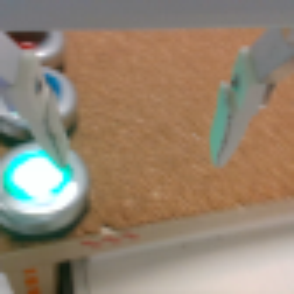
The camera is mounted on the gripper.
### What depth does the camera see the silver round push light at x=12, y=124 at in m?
0.281m

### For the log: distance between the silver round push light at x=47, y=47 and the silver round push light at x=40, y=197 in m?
0.155m

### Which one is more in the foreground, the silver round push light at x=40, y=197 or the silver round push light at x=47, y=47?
The silver round push light at x=40, y=197

